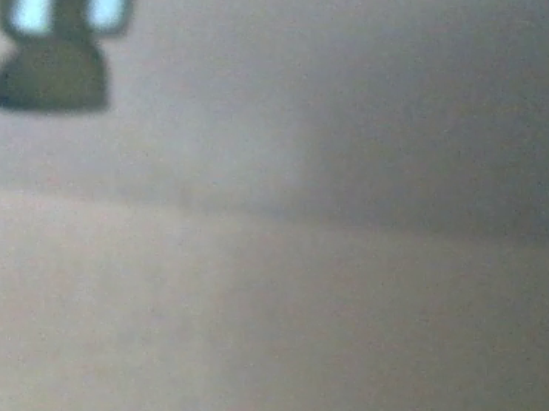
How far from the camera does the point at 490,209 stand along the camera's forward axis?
0.10 metres

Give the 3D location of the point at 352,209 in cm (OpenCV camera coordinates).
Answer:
(1.5, 0.1, 11.3)

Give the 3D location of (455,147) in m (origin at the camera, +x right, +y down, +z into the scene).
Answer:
(0.034, -0.011, 0.108)

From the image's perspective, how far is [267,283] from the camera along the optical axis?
0.12 metres

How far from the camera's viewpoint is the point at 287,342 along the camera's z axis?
11.4cm

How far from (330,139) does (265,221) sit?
0.81 inches

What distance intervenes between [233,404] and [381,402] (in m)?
0.03

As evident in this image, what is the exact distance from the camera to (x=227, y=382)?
0.12 metres

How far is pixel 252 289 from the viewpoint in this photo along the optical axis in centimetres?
11.7

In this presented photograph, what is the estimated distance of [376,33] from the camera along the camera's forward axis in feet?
0.38

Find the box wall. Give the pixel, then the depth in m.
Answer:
(308,331), 0.113 m

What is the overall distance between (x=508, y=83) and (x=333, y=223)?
4.2cm

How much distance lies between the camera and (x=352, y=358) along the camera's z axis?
0.11 metres

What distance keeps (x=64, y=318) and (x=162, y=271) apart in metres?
0.03

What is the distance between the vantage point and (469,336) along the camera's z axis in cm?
10.3
